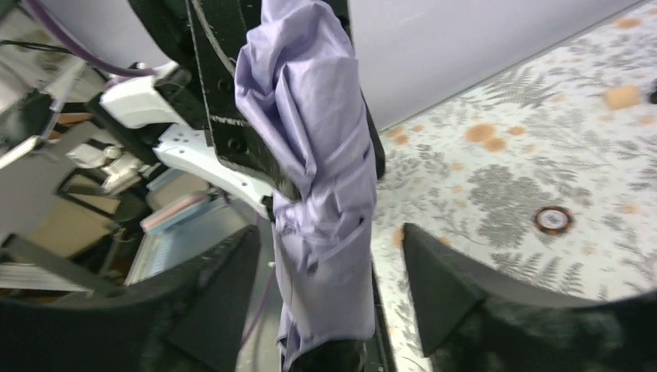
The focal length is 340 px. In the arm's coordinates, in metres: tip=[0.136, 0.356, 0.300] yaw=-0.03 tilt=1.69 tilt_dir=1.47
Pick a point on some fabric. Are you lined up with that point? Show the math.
Fabric: at (300, 102)
Spot straight below the gripper: (329, 231)
Gap right in the picture ≈ 0.022 m (as if seen from straight overhead; perspective puts the point's pixel left of the landing spot)
Gap up in the picture ≈ -0.001 m
Picture right, in the arm's axes = (cos(yaw), sin(yaw)) = (cos(-0.03), sin(-0.03)) = (1.000, -0.030)
Picture up, in the arm's axes = (-sin(yaw), cos(yaw)) = (0.030, 1.000)
Move = gap right * picture right + gap up * picture up = 0.022 * (1.000, -0.030) + (-0.001) * (0.030, 1.000) = (0.022, -0.002) m
Target = tip + move = (0.136, 0.356) + (0.022, -0.002) = (0.158, 0.354) m
Distance to move = sqrt(0.022^2 + (-0.002)^2) = 0.022 m
Lined up (within 0.02 m)? 0.022 >= 0.02, so no
